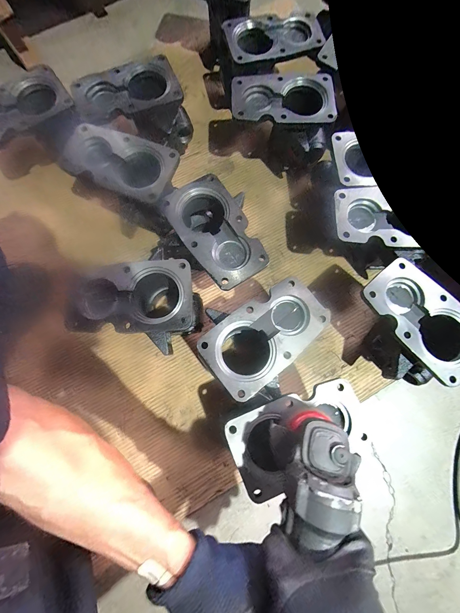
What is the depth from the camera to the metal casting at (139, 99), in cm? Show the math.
Edges: (72, 97), (184, 97)
Actual size across the line of sight ≈ 22.9 cm
Apparent size = 184 - 72 = 112 px
Focal length ≈ 250 px
Distance = focal length · actual size / apparent size = 250 · 22.9 / 112 = 51.1 cm
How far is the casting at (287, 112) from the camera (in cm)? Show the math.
Edges: (232, 115), (337, 115)
Actual size across the line of sight ≈ 21.8 cm
Apparent size = 337 - 232 = 105 px
Distance = focal length · actual size / apparent size = 250 · 21.8 / 105 = 51.9 cm
